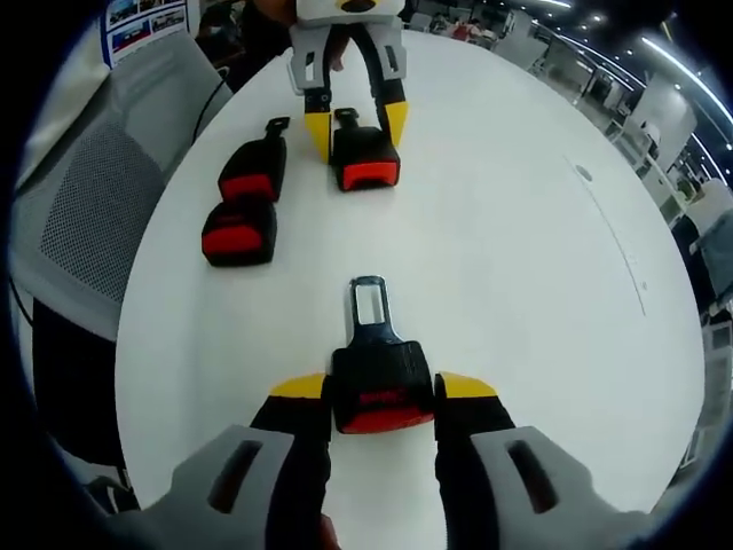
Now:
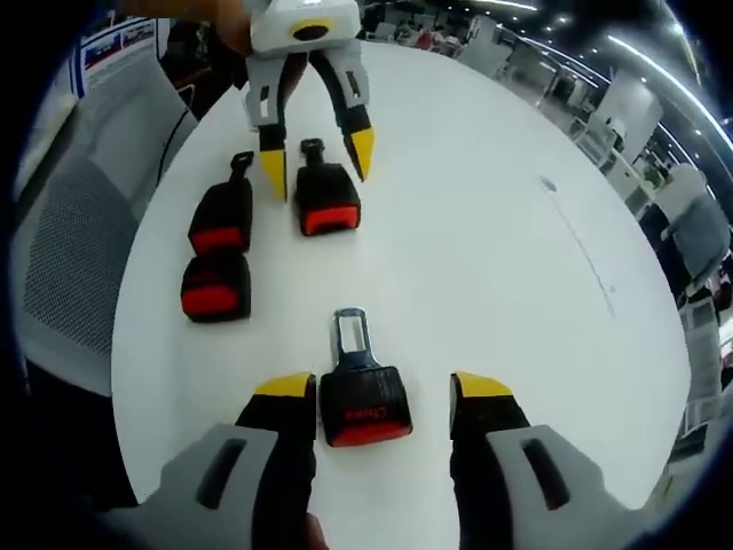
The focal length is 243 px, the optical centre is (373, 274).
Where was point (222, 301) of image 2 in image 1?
[244, 243]
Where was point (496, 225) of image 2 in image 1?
[532, 203]
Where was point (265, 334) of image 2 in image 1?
[286, 281]
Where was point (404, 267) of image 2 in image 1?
[439, 229]
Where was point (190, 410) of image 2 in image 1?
[194, 358]
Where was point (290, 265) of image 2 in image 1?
[321, 217]
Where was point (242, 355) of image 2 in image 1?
[259, 302]
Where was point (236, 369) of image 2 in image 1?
[250, 316]
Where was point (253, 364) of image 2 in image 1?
[270, 313]
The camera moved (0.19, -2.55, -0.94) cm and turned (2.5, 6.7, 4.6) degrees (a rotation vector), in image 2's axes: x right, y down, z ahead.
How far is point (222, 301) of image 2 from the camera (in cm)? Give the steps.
Same point in image 1: (244, 243)
Lens distortion: too large to triangulate
Estimated depth ≈ 13.6 cm
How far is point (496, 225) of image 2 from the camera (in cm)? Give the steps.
Same point in image 1: (532, 203)
Lens distortion: too large to triangulate
Estimated depth ≈ 26.3 cm
